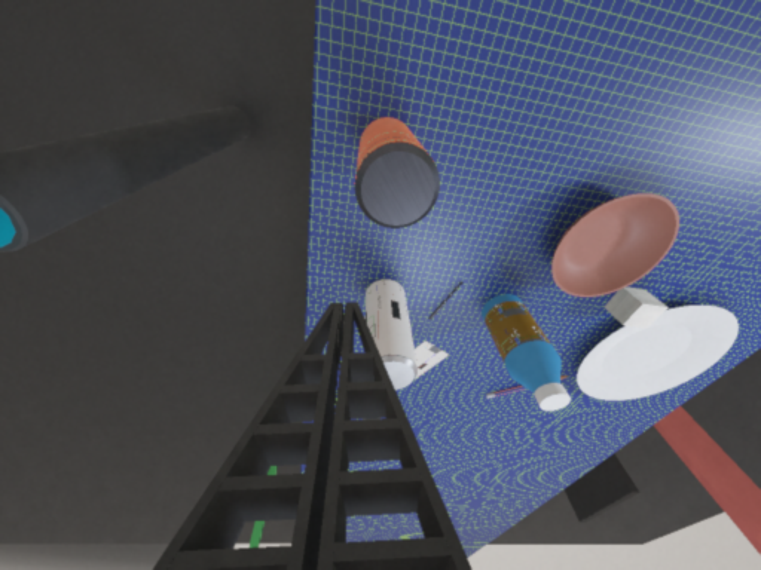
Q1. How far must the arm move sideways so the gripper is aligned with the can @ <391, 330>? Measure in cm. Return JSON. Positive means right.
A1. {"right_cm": 2.9}

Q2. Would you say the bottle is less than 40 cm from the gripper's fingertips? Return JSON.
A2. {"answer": true}

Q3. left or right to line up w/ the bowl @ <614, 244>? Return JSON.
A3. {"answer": "right"}

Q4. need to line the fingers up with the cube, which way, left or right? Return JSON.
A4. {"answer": "right"}

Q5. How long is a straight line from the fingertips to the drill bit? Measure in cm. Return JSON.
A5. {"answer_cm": 32.0}

